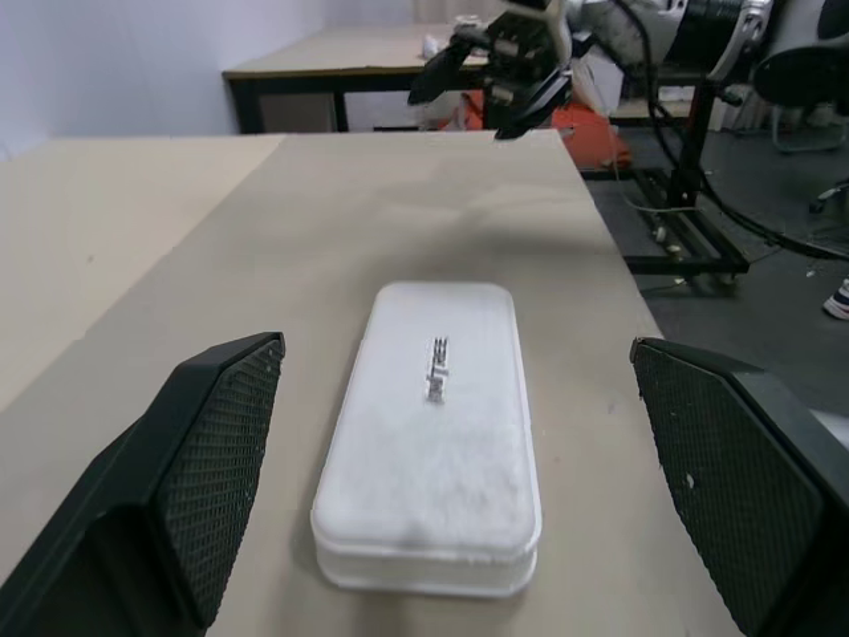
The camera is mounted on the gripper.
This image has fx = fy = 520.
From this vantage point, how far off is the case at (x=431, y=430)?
22.4 centimetres
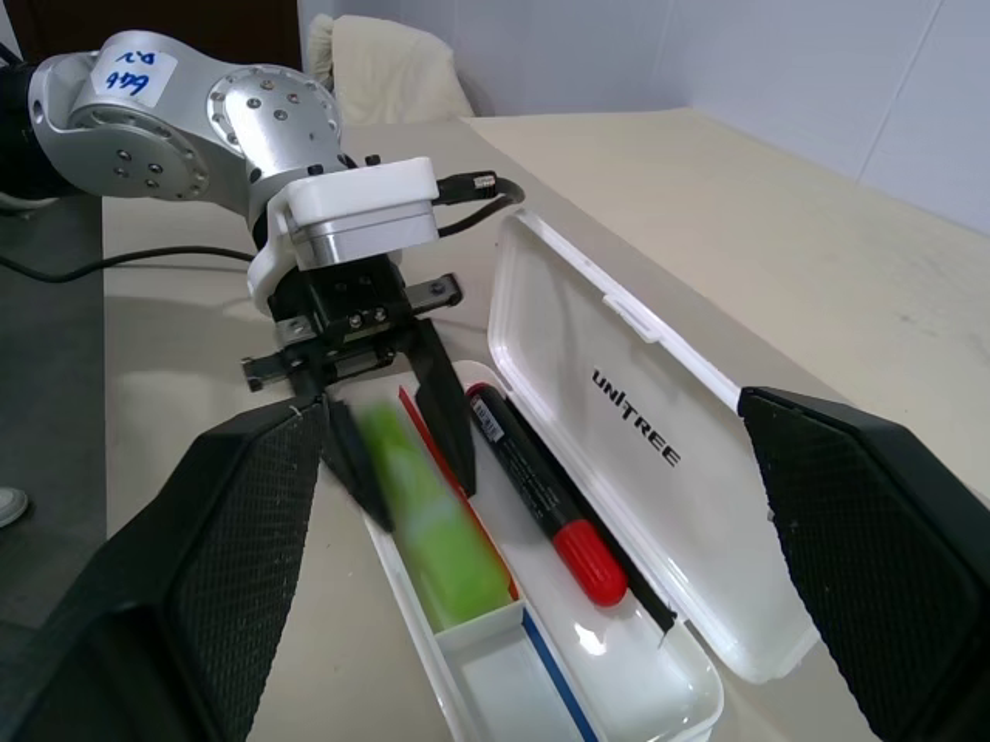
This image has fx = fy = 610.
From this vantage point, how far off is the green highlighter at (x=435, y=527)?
25.2 centimetres
